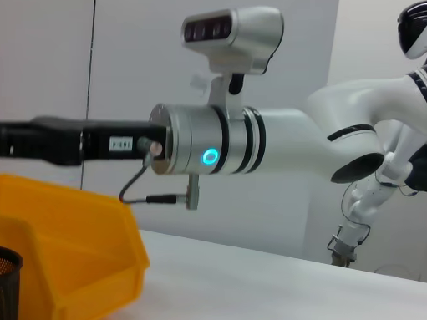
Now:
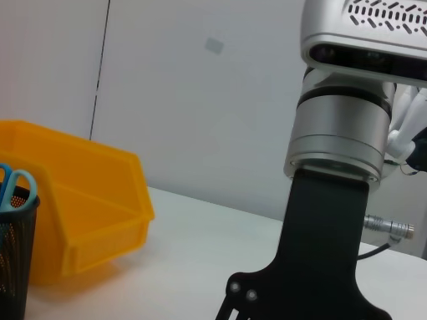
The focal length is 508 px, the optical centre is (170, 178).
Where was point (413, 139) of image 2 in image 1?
[409, 160]
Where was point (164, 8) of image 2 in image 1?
[146, 50]
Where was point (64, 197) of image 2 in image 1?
[54, 251]
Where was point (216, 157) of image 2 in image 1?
[211, 194]
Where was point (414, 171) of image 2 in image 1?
[414, 192]
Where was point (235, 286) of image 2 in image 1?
moved
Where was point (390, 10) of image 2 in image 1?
moved
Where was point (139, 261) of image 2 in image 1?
[136, 313]
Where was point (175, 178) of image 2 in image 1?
[171, 219]
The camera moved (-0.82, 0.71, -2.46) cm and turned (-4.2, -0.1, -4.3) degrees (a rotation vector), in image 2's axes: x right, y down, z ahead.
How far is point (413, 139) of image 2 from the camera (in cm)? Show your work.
Match in image 1: (409, 160)
Lens distortion: small
With the camera's turn undone = (409, 160) rotated by (4.2, 0.1, 4.3) degrees = (413, 141)
Disparity in y = 141 - 139 = 2 px, too small to triangulate
Depth by eye: about 191.8 cm
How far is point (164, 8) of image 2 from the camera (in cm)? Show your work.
Match in image 1: (146, 50)
Lens distortion: small
With the camera's turn undone = (146, 50) rotated by (4.2, 0.1, 4.3) degrees = (158, 8)
Disparity in x = 158 - 164 = -6 px, too small to triangulate
Depth by eye: about 84.3 cm
